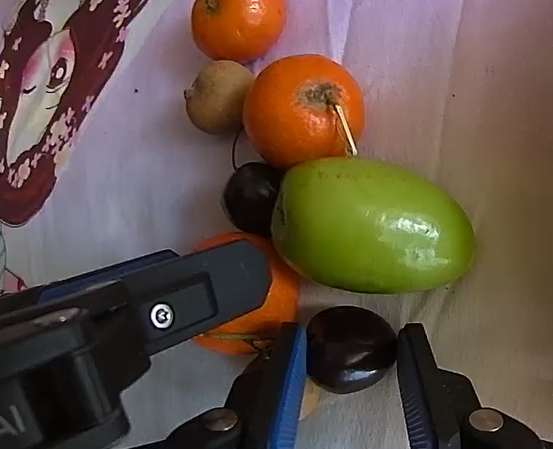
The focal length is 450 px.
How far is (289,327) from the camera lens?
116mm

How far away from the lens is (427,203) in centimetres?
11.0

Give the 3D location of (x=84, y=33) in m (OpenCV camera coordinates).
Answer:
(-0.118, -0.111, 0.232)

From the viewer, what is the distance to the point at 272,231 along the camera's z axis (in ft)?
0.411

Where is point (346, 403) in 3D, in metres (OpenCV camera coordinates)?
(0.021, 0.057, 0.133)

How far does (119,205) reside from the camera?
19.3 cm

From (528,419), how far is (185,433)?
0.308ft

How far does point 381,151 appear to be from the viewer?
138 millimetres

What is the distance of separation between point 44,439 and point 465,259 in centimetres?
10.5

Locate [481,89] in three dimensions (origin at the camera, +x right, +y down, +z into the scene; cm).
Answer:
(6.2, -4.2, 12.3)

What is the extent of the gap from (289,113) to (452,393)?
0.282 feet

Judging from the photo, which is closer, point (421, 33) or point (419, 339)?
point (419, 339)

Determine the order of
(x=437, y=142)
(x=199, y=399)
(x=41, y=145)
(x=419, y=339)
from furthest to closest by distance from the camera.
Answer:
1. (x=41, y=145)
2. (x=199, y=399)
3. (x=437, y=142)
4. (x=419, y=339)

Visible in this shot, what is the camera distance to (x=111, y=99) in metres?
0.207

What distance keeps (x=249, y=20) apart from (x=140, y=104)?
0.244ft

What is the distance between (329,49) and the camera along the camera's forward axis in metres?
0.151

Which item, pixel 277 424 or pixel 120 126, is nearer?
pixel 277 424

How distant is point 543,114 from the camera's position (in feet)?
0.370

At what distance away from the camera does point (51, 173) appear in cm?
22.7

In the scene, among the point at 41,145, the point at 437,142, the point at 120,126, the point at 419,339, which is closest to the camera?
the point at 419,339

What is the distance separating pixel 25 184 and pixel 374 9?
0.721 feet

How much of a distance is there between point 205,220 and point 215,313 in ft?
0.231

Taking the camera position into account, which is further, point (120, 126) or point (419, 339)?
point (120, 126)
